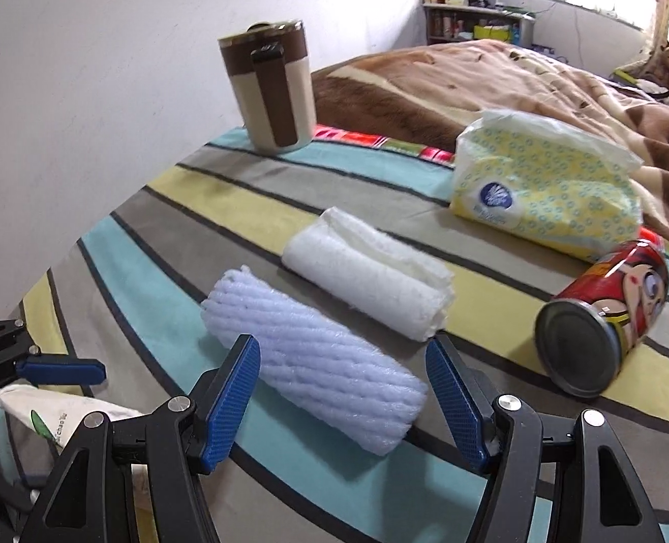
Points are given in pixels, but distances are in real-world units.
distance from the point at x=356, y=501 to the point at x=334, y=141 is roughly 31 centimetres
The image puts the point at x=271, y=526 at a depth of 10 centimetres.
Of the point at x=130, y=162 and the point at x=334, y=141, nearest the camera position is the point at x=334, y=141.
